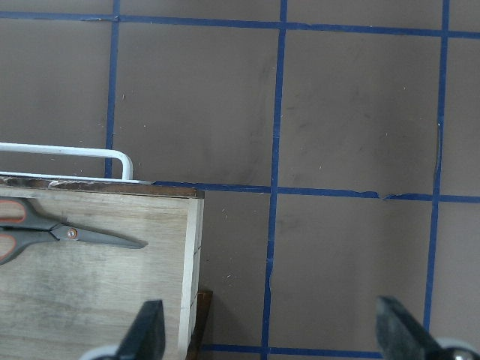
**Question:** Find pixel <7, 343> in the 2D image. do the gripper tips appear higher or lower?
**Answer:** higher

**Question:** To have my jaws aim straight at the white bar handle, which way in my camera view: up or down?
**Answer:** up

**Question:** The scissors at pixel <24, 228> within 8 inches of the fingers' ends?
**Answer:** no

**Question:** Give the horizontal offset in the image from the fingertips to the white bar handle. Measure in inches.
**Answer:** 10.5 inches left

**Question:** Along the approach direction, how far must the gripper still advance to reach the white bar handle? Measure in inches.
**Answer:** 8.5 inches

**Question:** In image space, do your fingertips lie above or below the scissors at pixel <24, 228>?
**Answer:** below

